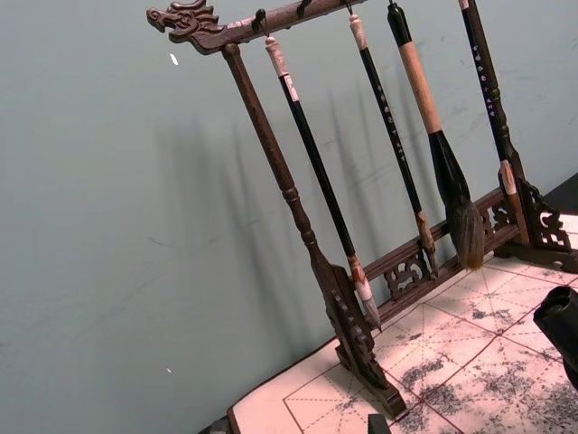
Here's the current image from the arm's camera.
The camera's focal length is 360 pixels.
- distance camera to point (262,355): 39.5 centimetres
- depth of point (17,244): 31.2 centimetres
- range to point (79,176): 32.3 centimetres
- spatial distance point (262,355) to point (241,181): 19.4 centimetres
- point (164,336) depth value: 36.3 centimetres
- measured depth of point (177,50): 34.0 centimetres
- point (135,420) depth: 35.9 centimetres
- range to point (241,181): 37.3 centimetres
